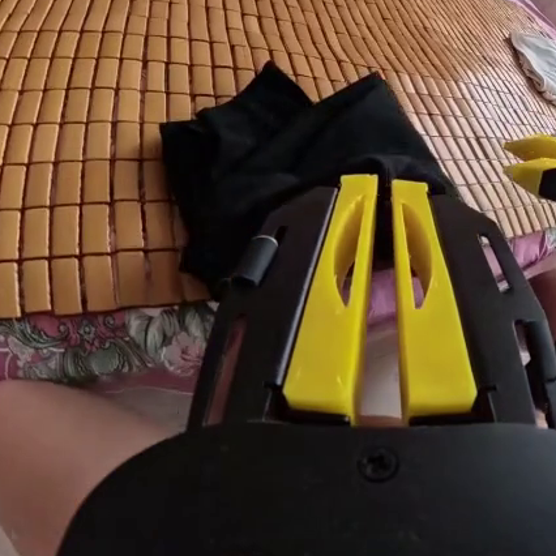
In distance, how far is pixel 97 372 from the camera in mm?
289

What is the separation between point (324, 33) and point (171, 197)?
0.36 meters

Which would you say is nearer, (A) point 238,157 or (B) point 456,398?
(B) point 456,398

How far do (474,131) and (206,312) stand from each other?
1.528 ft

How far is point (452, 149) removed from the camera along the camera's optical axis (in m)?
0.44

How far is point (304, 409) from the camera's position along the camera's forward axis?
71 mm

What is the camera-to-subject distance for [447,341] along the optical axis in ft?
0.23

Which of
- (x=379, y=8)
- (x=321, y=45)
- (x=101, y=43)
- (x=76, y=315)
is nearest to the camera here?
(x=76, y=315)

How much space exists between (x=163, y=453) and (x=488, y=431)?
0.05 meters

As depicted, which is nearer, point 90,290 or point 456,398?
point 456,398

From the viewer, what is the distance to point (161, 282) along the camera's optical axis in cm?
28.7

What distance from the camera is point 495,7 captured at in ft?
2.51

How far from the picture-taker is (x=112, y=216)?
0.945 ft

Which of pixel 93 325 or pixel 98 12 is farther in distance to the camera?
pixel 98 12

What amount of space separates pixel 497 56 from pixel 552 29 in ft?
2.49

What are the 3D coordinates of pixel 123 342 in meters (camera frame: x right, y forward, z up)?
(-0.121, 0.287, -0.054)

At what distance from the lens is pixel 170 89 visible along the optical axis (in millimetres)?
343

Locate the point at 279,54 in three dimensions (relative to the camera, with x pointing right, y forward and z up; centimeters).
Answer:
(-1.1, 40.5, 27.3)

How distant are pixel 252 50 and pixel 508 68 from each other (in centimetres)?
62.5

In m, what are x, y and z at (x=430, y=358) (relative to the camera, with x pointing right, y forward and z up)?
(0.029, 0.070, -0.017)

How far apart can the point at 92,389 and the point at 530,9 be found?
170.1cm

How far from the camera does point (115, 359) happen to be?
29.1 centimetres

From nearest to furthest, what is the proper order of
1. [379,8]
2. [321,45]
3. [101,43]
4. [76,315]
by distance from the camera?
[76,315] < [101,43] < [321,45] < [379,8]
